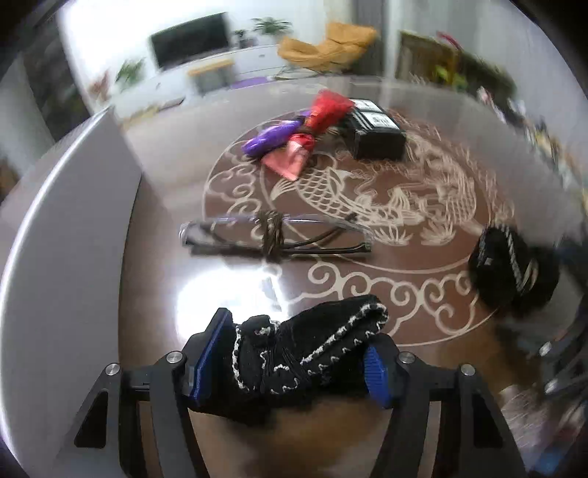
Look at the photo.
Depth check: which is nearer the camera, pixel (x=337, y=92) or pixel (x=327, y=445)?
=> pixel (x=327, y=445)
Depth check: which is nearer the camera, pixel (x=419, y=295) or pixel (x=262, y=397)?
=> pixel (x=262, y=397)
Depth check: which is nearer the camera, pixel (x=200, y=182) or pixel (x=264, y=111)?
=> pixel (x=200, y=182)
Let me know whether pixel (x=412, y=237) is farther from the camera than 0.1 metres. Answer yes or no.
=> yes
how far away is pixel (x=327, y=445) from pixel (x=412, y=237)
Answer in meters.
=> 0.157 metres
